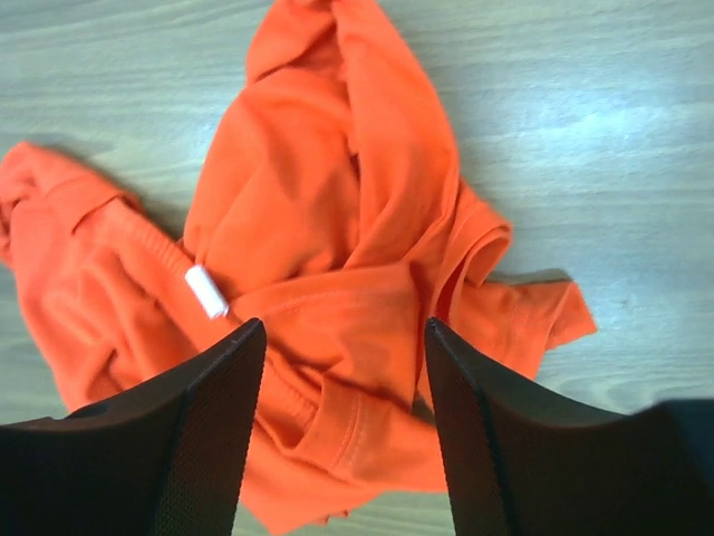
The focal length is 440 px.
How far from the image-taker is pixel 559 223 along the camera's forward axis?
20.1 cm

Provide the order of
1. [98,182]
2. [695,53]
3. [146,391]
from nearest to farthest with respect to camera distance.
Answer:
[146,391]
[695,53]
[98,182]

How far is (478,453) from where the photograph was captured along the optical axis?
3.19 inches

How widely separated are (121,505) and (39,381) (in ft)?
1.04

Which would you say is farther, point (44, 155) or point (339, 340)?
point (44, 155)

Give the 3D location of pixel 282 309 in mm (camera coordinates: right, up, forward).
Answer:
(-37, -19, 212)

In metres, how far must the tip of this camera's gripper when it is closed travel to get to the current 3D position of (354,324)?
0.05

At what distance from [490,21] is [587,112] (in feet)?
0.19

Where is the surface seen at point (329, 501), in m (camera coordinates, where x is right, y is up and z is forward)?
(-0.014, -0.108, 0.203)

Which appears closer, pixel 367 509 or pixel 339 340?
pixel 339 340

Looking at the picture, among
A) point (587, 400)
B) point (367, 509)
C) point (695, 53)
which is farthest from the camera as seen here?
point (367, 509)

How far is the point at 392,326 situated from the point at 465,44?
0.13m

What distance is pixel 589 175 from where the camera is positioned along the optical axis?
193mm

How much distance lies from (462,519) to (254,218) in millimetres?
143

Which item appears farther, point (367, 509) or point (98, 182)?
point (367, 509)

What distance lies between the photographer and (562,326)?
0.20 metres

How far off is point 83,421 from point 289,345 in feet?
0.50

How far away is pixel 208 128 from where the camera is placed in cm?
23.3

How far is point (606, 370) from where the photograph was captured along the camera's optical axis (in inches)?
8.27

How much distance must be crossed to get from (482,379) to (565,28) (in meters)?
0.17

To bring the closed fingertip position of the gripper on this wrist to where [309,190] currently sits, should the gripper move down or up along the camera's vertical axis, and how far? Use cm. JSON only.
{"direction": "up", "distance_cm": 5.4}

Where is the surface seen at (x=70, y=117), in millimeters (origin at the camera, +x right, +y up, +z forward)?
(-169, 89, 252)

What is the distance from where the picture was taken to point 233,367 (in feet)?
0.37

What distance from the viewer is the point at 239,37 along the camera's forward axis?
0.22 m

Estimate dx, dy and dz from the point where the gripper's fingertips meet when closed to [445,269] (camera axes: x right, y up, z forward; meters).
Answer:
(0.041, 0.020, 0.031)

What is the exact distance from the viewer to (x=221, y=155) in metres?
0.20

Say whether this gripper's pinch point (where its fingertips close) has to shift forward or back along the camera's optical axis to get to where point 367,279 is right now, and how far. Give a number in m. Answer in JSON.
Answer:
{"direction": "forward", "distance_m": 0.044}
